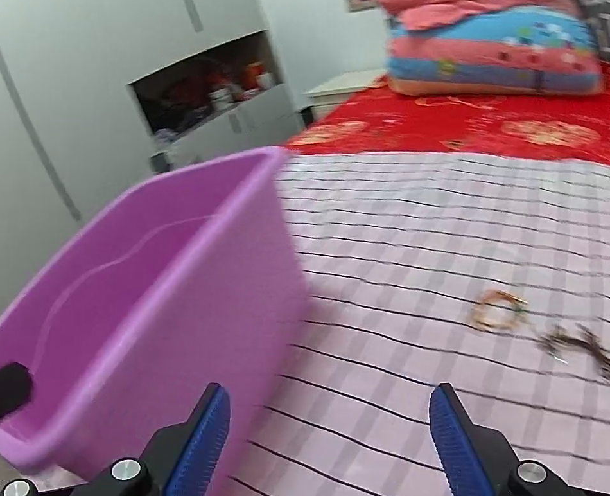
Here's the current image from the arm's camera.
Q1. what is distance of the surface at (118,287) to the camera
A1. Approx. 455 mm

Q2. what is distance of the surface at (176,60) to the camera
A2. Approx. 1768 mm

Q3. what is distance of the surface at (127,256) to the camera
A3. Approx. 473 mm

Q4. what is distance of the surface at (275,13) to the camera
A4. Approx. 2121 mm

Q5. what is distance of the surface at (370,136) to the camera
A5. Approx. 938 mm

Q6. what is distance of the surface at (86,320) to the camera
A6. Approx. 409 mm

